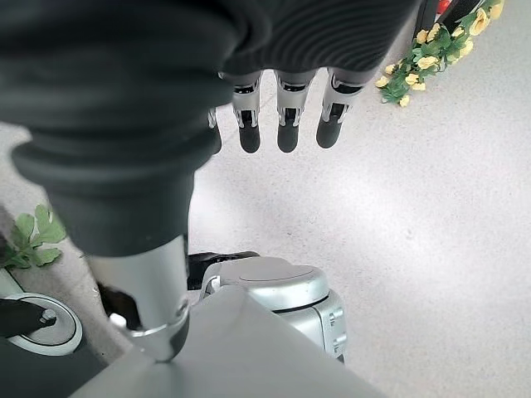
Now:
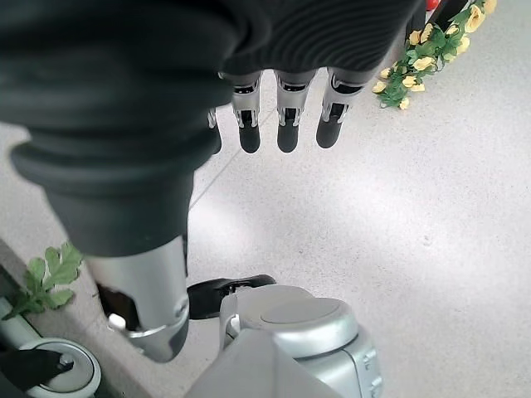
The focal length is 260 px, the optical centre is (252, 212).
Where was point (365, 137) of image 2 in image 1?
[363, 129]
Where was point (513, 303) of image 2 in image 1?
[484, 300]
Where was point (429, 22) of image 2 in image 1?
[437, 22]
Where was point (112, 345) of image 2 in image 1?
[96, 307]
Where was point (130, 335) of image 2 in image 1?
on the gripper
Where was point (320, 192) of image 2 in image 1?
[314, 179]
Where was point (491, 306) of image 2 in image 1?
[463, 301]
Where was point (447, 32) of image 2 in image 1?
[453, 34]
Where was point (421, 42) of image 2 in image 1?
[427, 41]
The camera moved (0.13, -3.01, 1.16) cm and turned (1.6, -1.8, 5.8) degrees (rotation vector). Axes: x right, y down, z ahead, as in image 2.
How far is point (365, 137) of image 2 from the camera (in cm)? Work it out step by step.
In image 1: (363, 129)
Lens distortion: small
Corrected for the turn = (363, 129) rotated by (-1.6, 1.8, -5.8) degrees = (363, 125)
Shift in y = 125 - 137 = -12 px
Pixels from centre = 125 - 212 = -87 px
Depth = (focal length × move down - pixels from centre × move ahead) / shift = (260 × (-3.01) - (-87) × 1.16) / (-12) = (-782.6 - (-100.92)) / (-12) = -681.68 / (-12) = 56.8 cm
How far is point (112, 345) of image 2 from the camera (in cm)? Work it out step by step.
In image 1: (96, 307)
Lens distortion: small
Corrected for the turn = (96, 307) rotated by (-1.6, 1.8, -5.8) degrees = (116, 328)
Shift in y = 328 - 345 = -17 px
Pixels from centre = 328 - 212 = 116 px
Depth = (focal length × move down - pixels from centre × move ahead) / shift = (260 × (-3.01) - 116 × 1.16) / (-17) = (-782.6 - 134.56) / (-17) = -917.16 / (-17) = 54.0 cm
